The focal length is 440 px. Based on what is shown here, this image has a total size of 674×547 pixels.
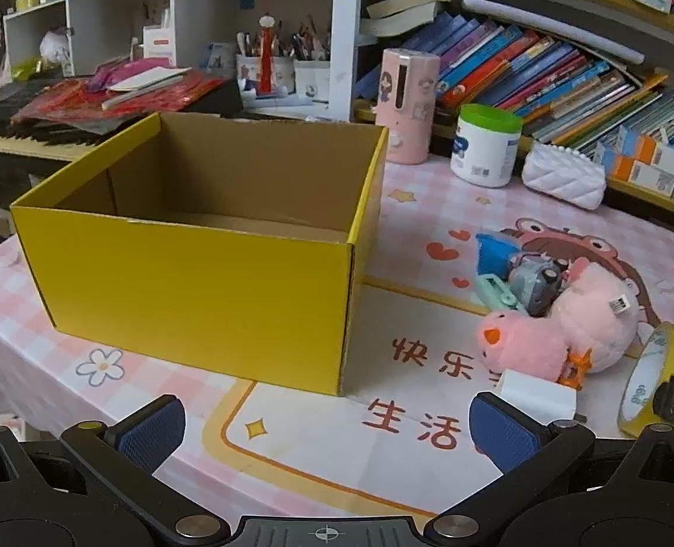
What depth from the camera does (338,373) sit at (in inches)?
10.69

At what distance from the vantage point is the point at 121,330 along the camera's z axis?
11.36 inches

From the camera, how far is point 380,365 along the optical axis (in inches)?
12.23

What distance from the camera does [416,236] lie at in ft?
1.515

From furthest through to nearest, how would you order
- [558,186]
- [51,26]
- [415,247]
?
[51,26], [558,186], [415,247]

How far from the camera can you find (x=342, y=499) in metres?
0.225

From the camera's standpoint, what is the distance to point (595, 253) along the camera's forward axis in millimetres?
472

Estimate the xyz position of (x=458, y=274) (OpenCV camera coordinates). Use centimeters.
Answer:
(11.6, 0.1, 41.1)

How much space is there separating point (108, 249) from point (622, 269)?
522 millimetres

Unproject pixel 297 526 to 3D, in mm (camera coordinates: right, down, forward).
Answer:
(-6, 38, 58)

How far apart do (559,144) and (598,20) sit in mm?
241

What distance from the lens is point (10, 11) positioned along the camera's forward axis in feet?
3.679

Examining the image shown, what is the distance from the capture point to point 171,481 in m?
0.255

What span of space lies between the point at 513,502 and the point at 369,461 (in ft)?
0.648

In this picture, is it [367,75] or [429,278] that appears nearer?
[429,278]

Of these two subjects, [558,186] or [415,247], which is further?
[558,186]

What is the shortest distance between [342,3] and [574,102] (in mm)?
411

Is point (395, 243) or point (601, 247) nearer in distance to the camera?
point (395, 243)

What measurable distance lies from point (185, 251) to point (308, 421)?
0.424 ft

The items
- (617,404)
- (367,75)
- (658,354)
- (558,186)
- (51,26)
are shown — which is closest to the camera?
(658,354)

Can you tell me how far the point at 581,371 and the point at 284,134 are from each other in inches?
13.18

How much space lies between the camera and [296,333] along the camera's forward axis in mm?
256

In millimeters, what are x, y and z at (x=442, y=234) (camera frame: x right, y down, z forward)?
(115, -43, 472)
